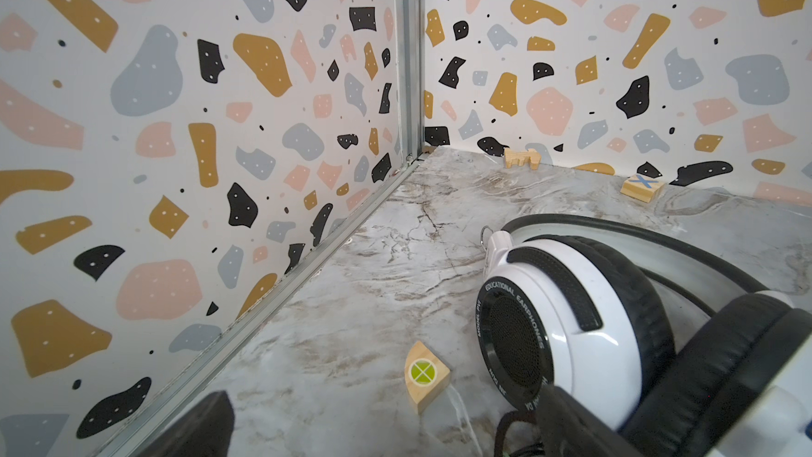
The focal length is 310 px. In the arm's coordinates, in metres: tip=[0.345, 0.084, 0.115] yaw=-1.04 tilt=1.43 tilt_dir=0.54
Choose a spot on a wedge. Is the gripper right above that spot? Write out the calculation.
Wedge: pixel (426, 376)
Where the gripper would land: below the image
Offset right in the image ≈ 0.021 m
Offset up in the image ≈ 0.066 m
Image right, in the arm's axes = (cos(yaw), sin(yaw)) = (cos(-1.04), sin(-1.04)) = (0.506, -0.862)
Image up, in the arm's axes = (-sin(yaw), cos(yaw)) = (0.862, 0.506)
Move = offset right × image right + offset up × image up = 0.021 × (0.506, -0.862) + 0.066 × (0.862, 0.506) = (0.068, 0.015) m
Goal = tip + move = (0.345, 0.084) + (0.068, 0.015) = (0.413, 0.099) m
Length of the move = √(0.068² + 0.015²) = 0.070 m
Lined up (within 0.02 m)? 0.070 ≥ 0.02, so no
